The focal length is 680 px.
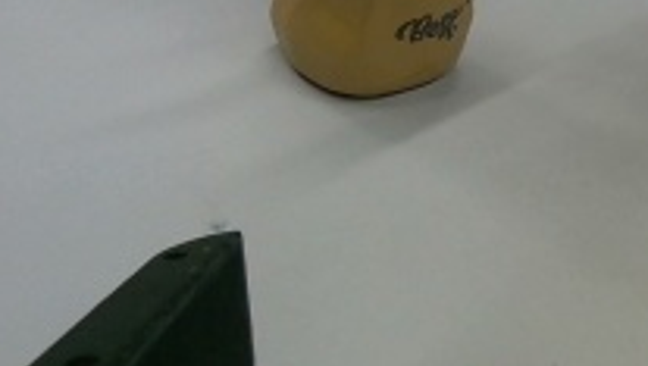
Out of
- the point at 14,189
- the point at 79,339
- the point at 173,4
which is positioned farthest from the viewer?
the point at 173,4

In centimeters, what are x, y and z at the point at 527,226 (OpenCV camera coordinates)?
(7.3, 1.5, 23.5)

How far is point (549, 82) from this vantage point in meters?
0.315

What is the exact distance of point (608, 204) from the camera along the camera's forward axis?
248 mm

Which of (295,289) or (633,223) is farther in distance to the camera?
(633,223)

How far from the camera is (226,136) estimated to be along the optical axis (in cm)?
26.0

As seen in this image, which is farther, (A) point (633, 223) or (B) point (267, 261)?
(A) point (633, 223)

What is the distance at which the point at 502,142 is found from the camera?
0.274m

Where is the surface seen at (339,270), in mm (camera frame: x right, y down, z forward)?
(5, 27, 212)

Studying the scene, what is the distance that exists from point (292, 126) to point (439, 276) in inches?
3.51

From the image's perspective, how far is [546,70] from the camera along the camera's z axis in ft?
1.061

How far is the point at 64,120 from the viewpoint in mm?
258

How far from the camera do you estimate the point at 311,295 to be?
20.4cm

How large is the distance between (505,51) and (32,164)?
214mm

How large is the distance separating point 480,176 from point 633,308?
0.249ft

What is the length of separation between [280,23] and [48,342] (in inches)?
6.09

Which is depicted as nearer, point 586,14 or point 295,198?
point 295,198

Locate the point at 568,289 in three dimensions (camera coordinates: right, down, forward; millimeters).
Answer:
(80, 35, 212)

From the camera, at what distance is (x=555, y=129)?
0.284m

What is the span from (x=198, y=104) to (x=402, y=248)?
10.2 centimetres

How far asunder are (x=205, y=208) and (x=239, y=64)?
0.295ft

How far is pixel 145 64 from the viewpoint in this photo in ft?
0.954

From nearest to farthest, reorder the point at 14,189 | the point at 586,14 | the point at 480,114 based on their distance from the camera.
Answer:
the point at 14,189
the point at 480,114
the point at 586,14
